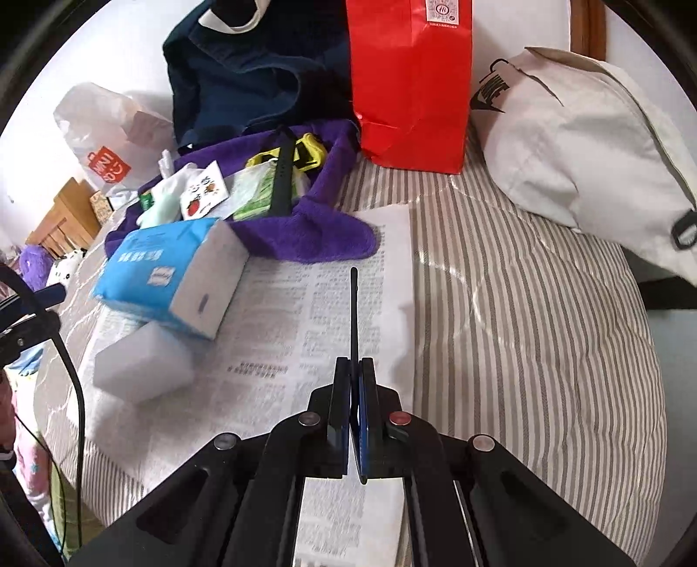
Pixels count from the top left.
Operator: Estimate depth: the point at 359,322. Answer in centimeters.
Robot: 17.9 cm.
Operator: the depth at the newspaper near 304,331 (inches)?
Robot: 7.2 in.
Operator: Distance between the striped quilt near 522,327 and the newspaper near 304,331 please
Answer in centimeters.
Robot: 15.3 cm.
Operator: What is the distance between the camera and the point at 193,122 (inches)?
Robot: 14.3 in.
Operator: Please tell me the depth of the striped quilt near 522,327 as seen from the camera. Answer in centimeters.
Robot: 15.9 cm.
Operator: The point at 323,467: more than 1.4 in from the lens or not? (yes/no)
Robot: Yes.
